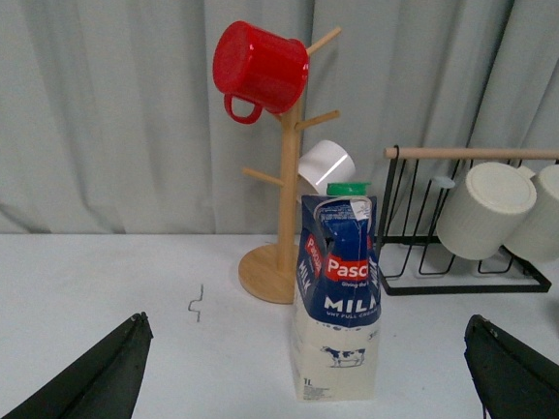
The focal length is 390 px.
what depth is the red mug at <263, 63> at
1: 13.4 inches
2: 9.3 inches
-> 1
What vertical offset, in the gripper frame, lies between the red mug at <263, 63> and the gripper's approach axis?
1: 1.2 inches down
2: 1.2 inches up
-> 2
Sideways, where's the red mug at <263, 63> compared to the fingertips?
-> 0.4 inches to the left.
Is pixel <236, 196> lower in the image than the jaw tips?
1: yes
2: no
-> 2
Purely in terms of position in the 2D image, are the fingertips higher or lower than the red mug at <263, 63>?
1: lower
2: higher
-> 1
